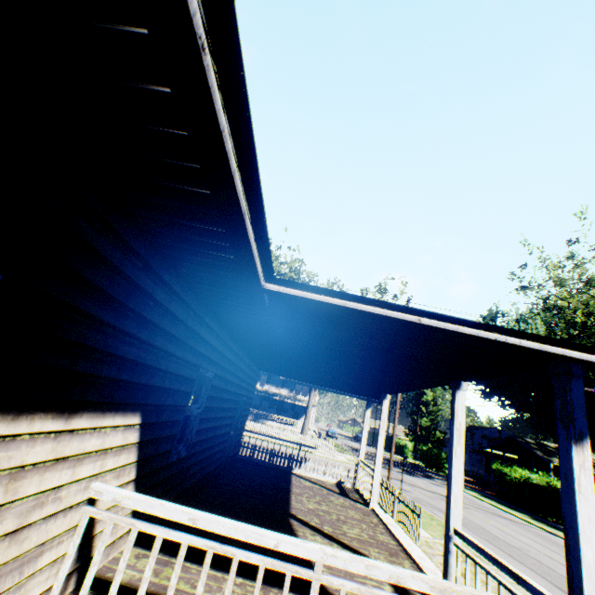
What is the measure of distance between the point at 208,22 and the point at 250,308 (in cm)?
365

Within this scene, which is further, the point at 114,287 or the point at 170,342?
the point at 170,342

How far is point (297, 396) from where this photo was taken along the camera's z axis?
47094mm

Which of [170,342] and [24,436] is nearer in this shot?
[24,436]

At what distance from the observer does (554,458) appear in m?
31.9

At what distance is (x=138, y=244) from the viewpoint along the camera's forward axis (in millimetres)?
2932

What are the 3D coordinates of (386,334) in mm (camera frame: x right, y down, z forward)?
(1239, 513, 4152)

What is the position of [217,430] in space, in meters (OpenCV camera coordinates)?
(-2.11, 3.49, 7.79)

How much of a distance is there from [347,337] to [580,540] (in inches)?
127

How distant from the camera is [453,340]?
3762 millimetres

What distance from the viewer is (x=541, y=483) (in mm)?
23859

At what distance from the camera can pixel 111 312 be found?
277 cm

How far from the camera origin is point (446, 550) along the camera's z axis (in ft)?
16.1

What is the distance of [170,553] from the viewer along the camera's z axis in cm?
420

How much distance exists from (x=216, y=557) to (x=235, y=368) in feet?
14.4

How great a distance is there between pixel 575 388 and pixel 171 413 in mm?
5336

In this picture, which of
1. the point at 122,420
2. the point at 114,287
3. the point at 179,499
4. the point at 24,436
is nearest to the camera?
the point at 24,436

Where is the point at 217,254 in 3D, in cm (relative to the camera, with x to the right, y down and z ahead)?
(-81, -44, 301)

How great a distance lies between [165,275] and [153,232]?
0.80 meters

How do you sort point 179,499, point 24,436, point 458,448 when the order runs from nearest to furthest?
1. point 24,436
2. point 458,448
3. point 179,499

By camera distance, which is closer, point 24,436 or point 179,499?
point 24,436

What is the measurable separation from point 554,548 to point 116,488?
69.6 feet

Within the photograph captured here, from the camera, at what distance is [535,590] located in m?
3.28
